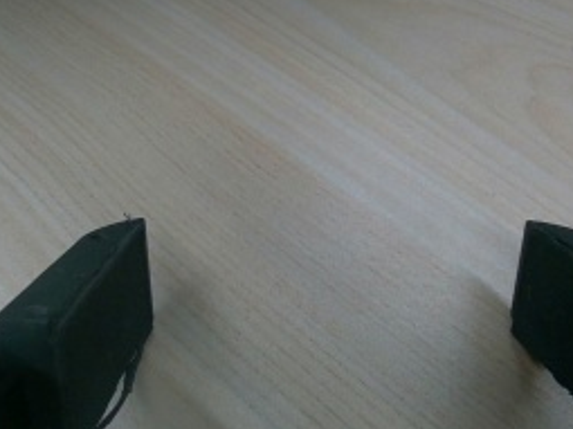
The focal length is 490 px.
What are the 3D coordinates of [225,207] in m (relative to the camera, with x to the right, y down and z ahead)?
(-0.014, -0.002, 0.117)

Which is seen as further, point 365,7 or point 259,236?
point 365,7

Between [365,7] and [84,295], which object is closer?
[84,295]

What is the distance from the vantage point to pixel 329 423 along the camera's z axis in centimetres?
9.3

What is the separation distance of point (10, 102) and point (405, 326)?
119 mm

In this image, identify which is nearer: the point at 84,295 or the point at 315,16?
the point at 84,295

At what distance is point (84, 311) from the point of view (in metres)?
0.07

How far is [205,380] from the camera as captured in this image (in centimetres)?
9.7

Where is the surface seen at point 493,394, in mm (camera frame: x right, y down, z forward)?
(41, 35, 95)

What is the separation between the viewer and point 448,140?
126 mm

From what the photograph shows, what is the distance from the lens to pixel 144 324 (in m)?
0.09

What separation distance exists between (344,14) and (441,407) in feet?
0.38

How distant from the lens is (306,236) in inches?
4.45

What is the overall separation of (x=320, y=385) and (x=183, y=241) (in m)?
0.04

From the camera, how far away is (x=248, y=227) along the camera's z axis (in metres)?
0.11

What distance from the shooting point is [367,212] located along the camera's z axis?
0.12 m

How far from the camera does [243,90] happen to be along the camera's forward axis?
0.444 ft

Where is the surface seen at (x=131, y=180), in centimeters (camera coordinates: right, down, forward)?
(-3.8, -0.8, 12.1)

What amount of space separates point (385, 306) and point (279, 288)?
0.075ft

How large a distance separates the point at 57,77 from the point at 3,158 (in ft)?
0.10

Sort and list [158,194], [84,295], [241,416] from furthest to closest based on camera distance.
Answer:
[158,194]
[241,416]
[84,295]

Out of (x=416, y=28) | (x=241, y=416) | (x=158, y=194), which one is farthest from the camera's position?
(x=416, y=28)

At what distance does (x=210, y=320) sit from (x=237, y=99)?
0.06 metres
